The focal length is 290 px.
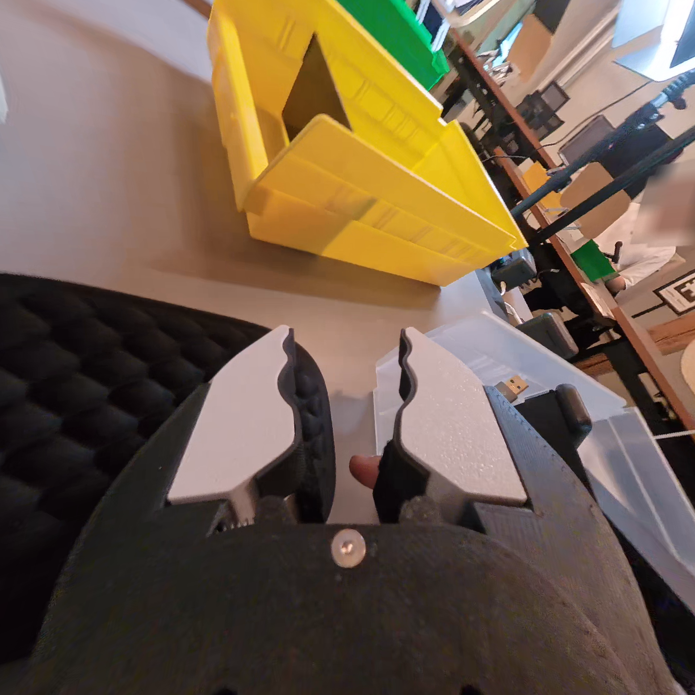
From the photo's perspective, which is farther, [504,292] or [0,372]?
[504,292]

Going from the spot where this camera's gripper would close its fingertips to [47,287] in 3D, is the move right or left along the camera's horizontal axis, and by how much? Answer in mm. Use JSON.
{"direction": "left", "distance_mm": 118}

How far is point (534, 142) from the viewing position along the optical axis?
186.5 centimetres

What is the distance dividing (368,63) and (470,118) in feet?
16.740

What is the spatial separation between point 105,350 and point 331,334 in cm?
14.0

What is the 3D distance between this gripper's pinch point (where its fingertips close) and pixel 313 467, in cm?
7.3

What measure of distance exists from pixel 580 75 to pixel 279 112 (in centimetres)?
616.7

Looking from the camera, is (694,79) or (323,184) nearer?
(323,184)

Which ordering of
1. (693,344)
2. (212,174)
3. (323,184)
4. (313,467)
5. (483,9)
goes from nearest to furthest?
(313,467) → (323,184) → (212,174) → (693,344) → (483,9)

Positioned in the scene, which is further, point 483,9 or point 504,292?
point 483,9

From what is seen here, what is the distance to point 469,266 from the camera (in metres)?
0.334

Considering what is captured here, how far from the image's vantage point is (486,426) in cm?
7.8

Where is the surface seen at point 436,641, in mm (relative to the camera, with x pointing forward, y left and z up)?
(40, -12, -41)

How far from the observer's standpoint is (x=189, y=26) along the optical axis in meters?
0.288

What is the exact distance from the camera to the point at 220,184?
0.733 ft

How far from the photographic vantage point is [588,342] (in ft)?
5.966

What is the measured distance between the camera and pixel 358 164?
0.172 meters

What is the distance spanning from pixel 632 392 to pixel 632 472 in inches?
57.24

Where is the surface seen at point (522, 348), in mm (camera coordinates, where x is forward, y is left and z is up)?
(193, -116, -1)

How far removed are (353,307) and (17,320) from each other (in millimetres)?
200

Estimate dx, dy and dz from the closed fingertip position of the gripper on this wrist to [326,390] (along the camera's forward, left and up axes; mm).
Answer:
(40, 13, -35)

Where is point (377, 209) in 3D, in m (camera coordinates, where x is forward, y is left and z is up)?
(0.213, -0.022, 0.101)

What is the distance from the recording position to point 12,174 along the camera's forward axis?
0.142m

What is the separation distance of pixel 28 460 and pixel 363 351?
19.0 centimetres

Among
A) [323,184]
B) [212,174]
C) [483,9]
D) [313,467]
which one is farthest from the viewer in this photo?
[483,9]

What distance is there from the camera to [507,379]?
21.9cm

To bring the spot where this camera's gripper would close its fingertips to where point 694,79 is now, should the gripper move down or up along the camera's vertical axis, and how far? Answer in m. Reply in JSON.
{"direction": "up", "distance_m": 0.446}
